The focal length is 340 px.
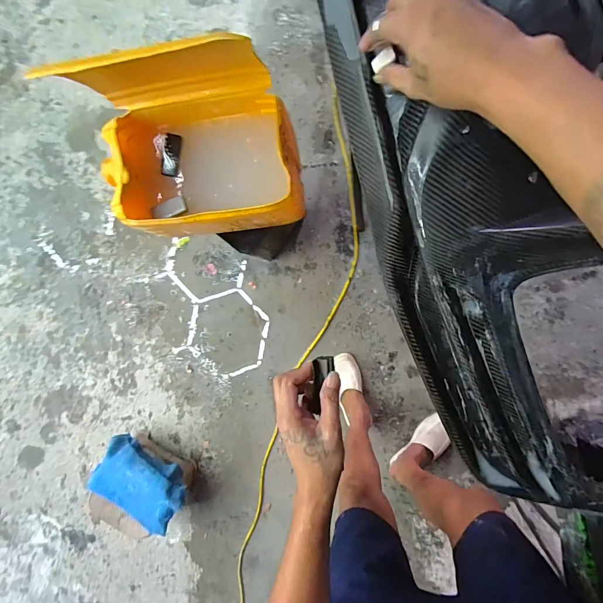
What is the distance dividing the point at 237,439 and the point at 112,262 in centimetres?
80.4

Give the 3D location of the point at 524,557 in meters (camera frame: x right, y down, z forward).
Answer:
(0.344, 0.395, 0.527)

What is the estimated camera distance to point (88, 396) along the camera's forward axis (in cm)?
133.9

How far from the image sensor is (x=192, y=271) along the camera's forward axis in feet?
4.082

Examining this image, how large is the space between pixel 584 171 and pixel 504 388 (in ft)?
0.884

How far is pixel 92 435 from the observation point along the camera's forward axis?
1355 millimetres

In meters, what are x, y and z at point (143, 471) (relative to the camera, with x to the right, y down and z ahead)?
(-0.524, 0.562, 1.130)

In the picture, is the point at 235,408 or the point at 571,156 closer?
the point at 571,156

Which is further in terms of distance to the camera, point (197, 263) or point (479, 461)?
point (197, 263)

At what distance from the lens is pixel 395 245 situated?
0.403 metres

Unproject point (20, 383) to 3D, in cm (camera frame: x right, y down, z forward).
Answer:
(-113.4, 32.9, 137.8)

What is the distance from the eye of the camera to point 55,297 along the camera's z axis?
1319mm

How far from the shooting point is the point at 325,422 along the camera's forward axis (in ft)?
1.236

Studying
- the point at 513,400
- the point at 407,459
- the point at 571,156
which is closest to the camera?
the point at 571,156

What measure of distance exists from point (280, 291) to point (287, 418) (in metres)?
0.858

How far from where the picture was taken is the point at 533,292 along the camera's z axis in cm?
109.7

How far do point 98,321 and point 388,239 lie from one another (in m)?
1.273

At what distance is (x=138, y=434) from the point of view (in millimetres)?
1303

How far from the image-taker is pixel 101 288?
1314mm

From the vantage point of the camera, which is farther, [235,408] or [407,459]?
[235,408]

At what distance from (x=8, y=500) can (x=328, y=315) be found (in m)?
1.562

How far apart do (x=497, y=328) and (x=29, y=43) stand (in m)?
1.917

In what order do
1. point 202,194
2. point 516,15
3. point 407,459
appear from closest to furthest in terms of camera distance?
point 516,15 < point 202,194 < point 407,459
